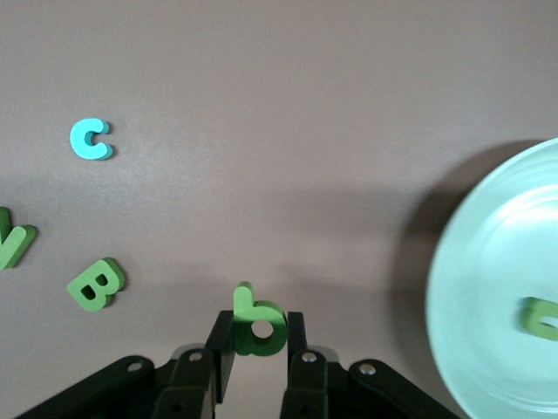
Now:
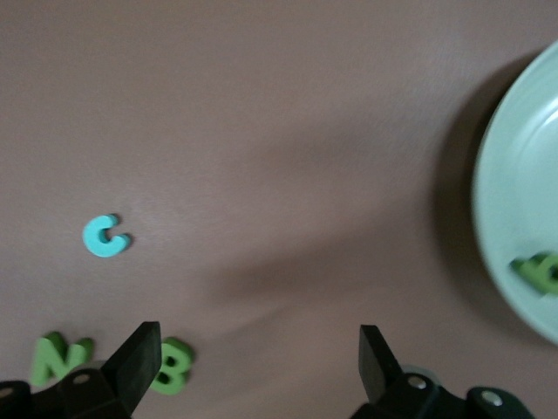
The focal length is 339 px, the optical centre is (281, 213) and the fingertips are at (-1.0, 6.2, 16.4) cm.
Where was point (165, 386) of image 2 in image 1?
[86, 300]
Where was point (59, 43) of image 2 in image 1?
out of view
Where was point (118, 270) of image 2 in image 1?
[89, 175]
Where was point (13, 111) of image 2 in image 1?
out of view
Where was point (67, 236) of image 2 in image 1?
[56, 125]
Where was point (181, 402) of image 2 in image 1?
[95, 323]
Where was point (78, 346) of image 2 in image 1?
[22, 230]
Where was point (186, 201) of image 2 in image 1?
[179, 139]
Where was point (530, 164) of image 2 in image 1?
[486, 262]
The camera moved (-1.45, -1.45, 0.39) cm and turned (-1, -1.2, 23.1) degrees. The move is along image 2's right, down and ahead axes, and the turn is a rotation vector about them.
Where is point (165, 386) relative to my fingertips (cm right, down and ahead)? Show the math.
Match in image 1: (86, 300)
Lens distortion: small
Without the rotation = (86, 300) rotated by (1, 1.2, -23.1) degrees = (144, 360)
Parallax in y = 360 - 386 = -26 px
Pixels from centre = 360 - 213 = 147 px
Depth = (focal length * move down - pixels from centre * move ahead) / parallax = (339 * (-1.45) - 147 * 0.39) / (-26) = (-491.55 - 57.33) / (-26) = -548.88 / (-26) = 21.1 cm
Right of the camera ~ -7.3 cm
Down from the camera ~ 10.9 cm
Offset = (right, down, depth) - fingertips = (-7.3, 10.9, 21.1) - (-1.0, 6.2, 16.4) = (-6.3, 4.7, 4.7) cm
If I closed now, would that point be between the fingertips? no
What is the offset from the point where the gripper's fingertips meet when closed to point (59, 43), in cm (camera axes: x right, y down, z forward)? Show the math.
Match in image 1: out of view, so can't triangulate
Estimated depth ~ 19.9 cm
Right of the camera ~ -13.2 cm
Down from the camera ~ -10.1 cm
Offset = (right, down, depth) - fingertips = (-13.2, -10.1, 19.9) - (-1.0, 6.2, 16.4) = (-12.2, -16.3, 3.5) cm
If I closed now, would that point be between the fingertips? no
